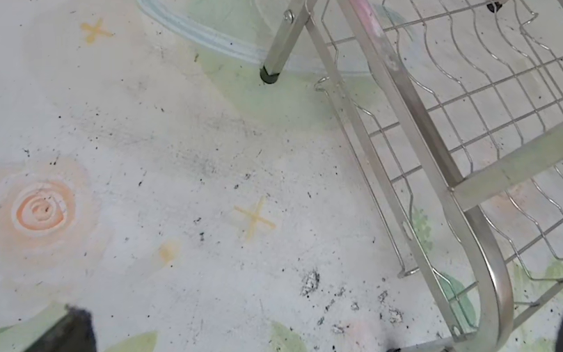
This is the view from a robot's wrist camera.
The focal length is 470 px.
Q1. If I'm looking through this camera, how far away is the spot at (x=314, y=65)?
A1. 42.2 cm.

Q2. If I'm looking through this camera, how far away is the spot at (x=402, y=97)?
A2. 24.6 cm.

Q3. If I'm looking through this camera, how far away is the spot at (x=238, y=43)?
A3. 40.6 cm.

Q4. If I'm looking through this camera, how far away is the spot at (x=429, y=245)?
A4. 39.7 cm.

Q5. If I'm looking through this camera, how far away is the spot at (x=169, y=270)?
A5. 33.7 cm.

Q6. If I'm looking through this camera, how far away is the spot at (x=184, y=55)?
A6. 38.8 cm.

